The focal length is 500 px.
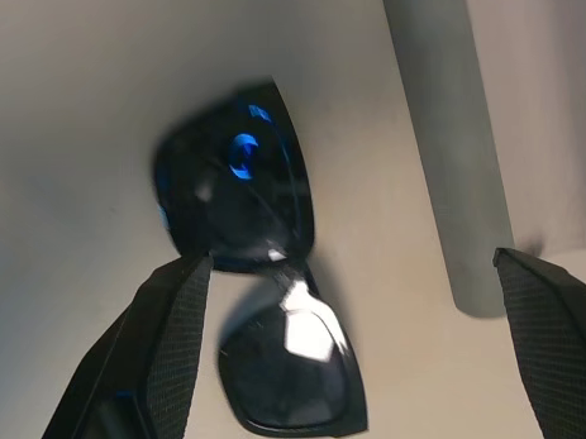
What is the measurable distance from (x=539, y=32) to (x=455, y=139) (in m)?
0.082

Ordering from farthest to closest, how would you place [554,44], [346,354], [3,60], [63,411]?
[554,44] > [346,354] > [3,60] > [63,411]

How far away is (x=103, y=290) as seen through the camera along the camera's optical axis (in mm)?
175

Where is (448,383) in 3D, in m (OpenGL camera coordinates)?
(0.075, -0.079, -0.233)

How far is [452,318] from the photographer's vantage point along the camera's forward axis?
0.754 ft

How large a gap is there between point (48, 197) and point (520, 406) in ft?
0.794

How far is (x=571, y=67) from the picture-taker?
235 mm

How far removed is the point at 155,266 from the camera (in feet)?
0.593

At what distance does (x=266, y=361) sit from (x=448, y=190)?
4.08 inches

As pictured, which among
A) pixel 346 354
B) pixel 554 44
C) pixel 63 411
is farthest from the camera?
pixel 554 44

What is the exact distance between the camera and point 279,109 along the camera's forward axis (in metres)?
0.179

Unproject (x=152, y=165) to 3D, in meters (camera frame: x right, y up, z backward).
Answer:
(-0.049, 0.019, -0.176)

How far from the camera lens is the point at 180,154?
6.77 inches

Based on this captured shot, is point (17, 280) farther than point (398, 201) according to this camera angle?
No

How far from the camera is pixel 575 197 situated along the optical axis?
0.247m

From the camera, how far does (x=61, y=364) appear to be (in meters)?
0.173

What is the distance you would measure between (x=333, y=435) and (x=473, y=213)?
0.107 m

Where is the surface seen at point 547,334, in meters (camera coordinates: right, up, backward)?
(0.052, -0.024, -0.099)

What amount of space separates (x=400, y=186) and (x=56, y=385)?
0.152 m

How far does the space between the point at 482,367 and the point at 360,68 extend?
0.154 m

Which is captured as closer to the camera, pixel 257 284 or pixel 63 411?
pixel 63 411

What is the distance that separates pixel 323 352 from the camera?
189 mm

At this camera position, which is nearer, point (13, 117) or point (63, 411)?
point (63, 411)
